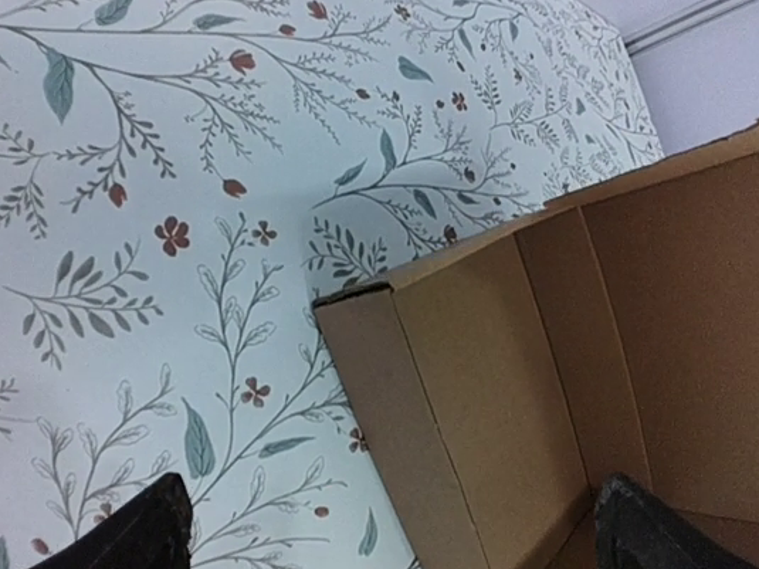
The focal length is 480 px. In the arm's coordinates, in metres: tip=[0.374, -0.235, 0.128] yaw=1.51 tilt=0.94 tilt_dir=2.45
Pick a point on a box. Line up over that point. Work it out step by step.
Box: at (650, 329)
Going straight down, the gripper lands at: (207, 445)
Offset right in the image ≈ 0.246 m
Offset up in the image ≈ 0.059 m
Image right, in the arm's axes = (cos(yaw), sin(yaw)) = (cos(1.51), sin(1.51)) = (0.061, 0.998)
Image up, in the arm's axes = (-sin(yaw), cos(yaw)) = (-0.998, 0.061)
Move = offset right × image right + offset up × image up = 0.246 × (0.061, 0.998) + 0.059 × (-0.998, 0.061) = (-0.044, 0.249) m
Target = tip + move = (0.374, -0.235) + (-0.044, 0.249) = (0.330, 0.014) m
Length of the move = √((-0.044)² + 0.249²) = 0.253 m
Lined up to begin with (within 0.02 m)? 0.253 ≥ 0.02, so no
